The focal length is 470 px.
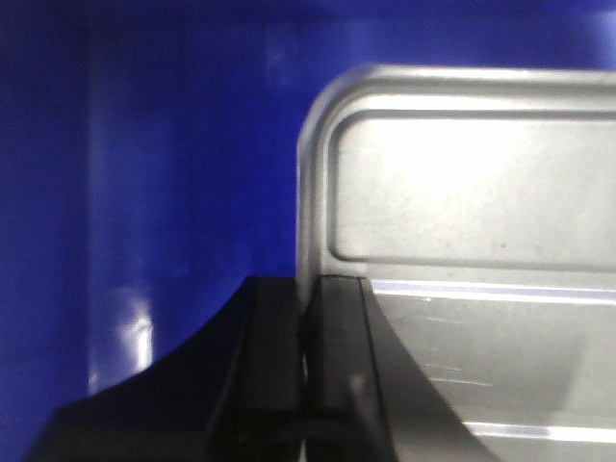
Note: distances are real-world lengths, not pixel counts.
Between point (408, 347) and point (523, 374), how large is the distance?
0.04 m

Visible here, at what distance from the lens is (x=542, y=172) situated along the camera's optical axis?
13.5 cm

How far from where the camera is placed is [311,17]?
0.32 metres

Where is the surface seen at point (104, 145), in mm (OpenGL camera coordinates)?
(-128, 43, -318)

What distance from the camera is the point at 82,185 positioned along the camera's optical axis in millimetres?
308

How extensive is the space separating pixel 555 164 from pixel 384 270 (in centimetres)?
5.6

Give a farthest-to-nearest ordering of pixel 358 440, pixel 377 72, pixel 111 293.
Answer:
1. pixel 111 293
2. pixel 377 72
3. pixel 358 440

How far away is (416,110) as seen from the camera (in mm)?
116

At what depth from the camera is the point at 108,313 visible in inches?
11.83

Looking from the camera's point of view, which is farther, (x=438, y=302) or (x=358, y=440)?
(x=438, y=302)

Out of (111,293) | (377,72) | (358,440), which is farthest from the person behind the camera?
(111,293)

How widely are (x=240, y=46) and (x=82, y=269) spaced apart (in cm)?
17.9

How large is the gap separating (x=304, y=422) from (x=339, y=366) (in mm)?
11

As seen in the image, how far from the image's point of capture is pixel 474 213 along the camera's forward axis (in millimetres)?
138

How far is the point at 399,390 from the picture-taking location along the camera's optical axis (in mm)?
73

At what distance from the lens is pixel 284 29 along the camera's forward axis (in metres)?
0.32

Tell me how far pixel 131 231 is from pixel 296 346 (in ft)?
0.80

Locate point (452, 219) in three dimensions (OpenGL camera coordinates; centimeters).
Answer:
(4.5, -0.3, -13.6)

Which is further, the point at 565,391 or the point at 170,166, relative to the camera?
the point at 170,166

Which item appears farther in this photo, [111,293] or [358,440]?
[111,293]

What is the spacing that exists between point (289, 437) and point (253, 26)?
298 millimetres

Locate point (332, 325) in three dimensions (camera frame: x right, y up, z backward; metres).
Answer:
(0.007, -0.023, -0.094)

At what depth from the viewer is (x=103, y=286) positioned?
0.30m
